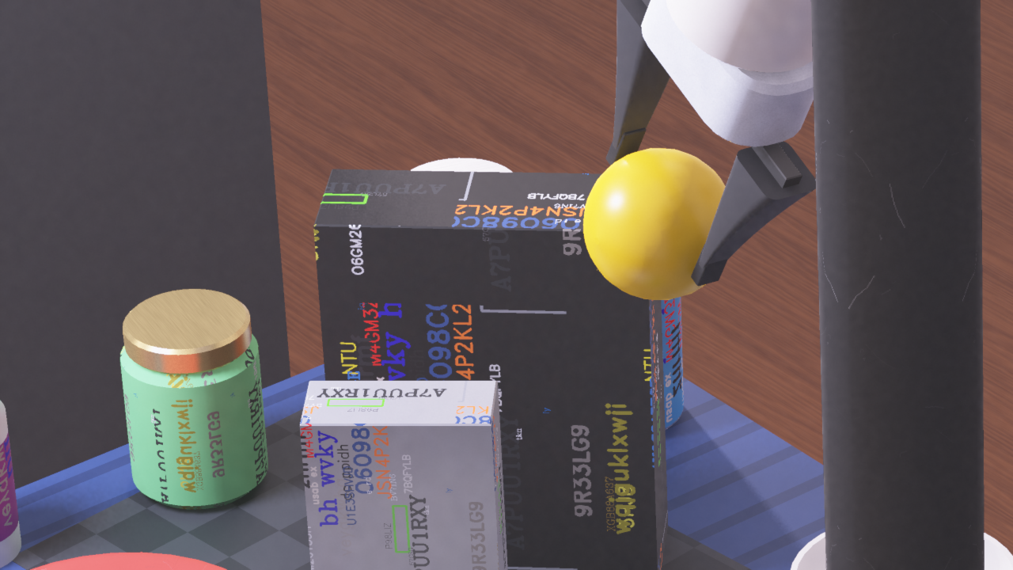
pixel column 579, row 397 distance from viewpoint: 2.11 meters
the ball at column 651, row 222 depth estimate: 1.86 meters
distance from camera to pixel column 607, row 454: 2.13 meters
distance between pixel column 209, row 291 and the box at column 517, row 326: 0.22 meters
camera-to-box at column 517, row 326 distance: 2.10 meters
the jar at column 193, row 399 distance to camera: 2.21 meters
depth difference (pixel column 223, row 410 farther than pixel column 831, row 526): 0.63 meters
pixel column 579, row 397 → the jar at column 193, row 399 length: 0.22 meters
